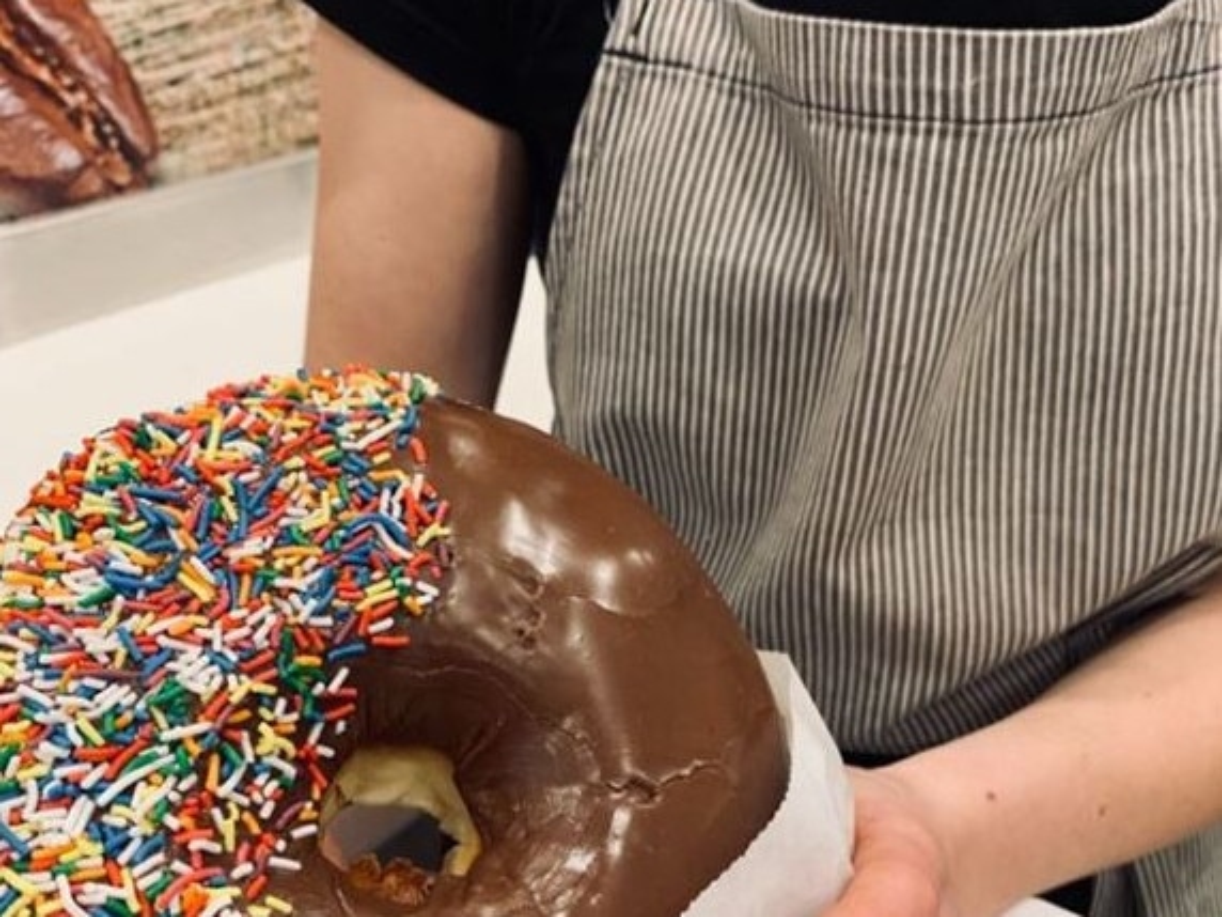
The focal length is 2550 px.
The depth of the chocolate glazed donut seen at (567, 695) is 70.5 cm.
